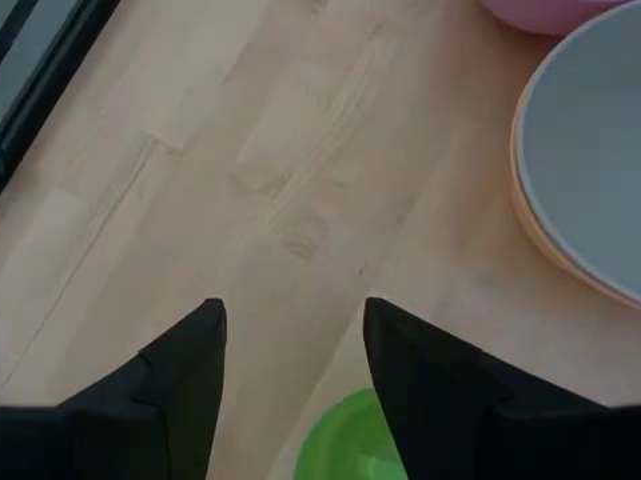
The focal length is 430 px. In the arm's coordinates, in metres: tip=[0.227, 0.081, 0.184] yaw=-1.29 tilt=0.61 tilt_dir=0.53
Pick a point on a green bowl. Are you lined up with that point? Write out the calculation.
Green bowl: pixel (347, 452)
Where the gripper would land, going straight down: (325, 340)
Gap right in the picture ≈ 0.012 m
Gap up in the picture ≈ -0.072 m
Picture right, in the arm's axes = (cos(yaw), sin(yaw)) = (cos(-1.29), sin(-1.29)) = (0.277, -0.961)
Picture up, in the arm's axes = (-sin(yaw), cos(yaw)) = (0.961, 0.277)
Move = gap right × picture right + gap up × picture up = 0.012 × (0.277, -0.961) + (-0.072) × (0.961, 0.277) = (-0.066, -0.031) m
New position = tip + move = (0.227, 0.081) + (-0.066, -0.031) = (0.161, 0.050) m
Length of the move = √((-0.066)² + (-0.031)²) = 0.073 m
Lined up (within 0.02 m)? 0.073 ≥ 0.02, so no
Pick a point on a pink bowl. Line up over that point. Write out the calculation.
Pink bowl: pixel (553, 20)
Where the gripper would land, going straight down: (325, 340)
Gap right in the picture ≈ 0.146 m
Gap up in the picture ≈ 0.187 m
Picture right, in the arm's axes = (cos(yaw), sin(yaw)) = (cos(-1.29), sin(-1.29)) = (0.277, -0.961)
Picture up, in the arm's axes = (-sin(yaw), cos(yaw)) = (0.961, 0.277)
Move = gap right × picture right + gap up × picture up = 0.146 × (0.277, -0.961) + 0.187 × (0.961, 0.277) = (0.220, -0.089) m
New position = tip + move = (0.227, 0.081) + (0.220, -0.089) = (0.447, -0.008) m
Length of the move = √(0.220² + (-0.089)²) = 0.237 m
Lined up already (within 0.02 m)? 0.237 ≥ 0.02, so no
